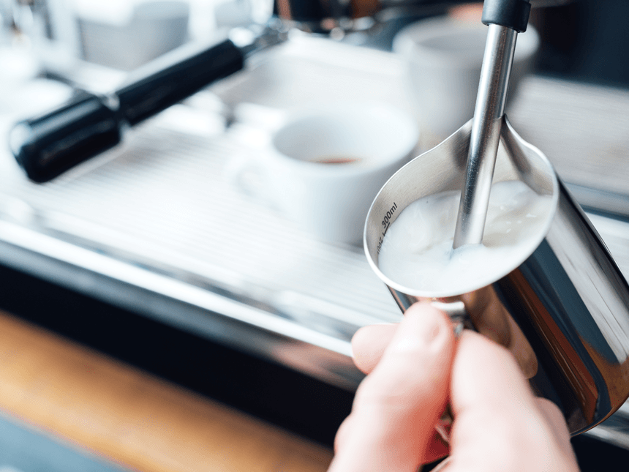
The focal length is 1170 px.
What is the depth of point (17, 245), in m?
0.68
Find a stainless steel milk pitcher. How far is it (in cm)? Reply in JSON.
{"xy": [538, 293], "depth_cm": 41.1}
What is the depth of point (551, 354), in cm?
42.5
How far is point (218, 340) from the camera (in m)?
0.61
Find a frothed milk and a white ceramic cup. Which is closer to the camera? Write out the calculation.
Frothed milk: pixel (472, 263), depth ~ 42.2 cm
White ceramic cup: pixel (329, 165), depth ~ 61.8 cm
Comparison: 42.2 < 61.8
Answer: frothed milk
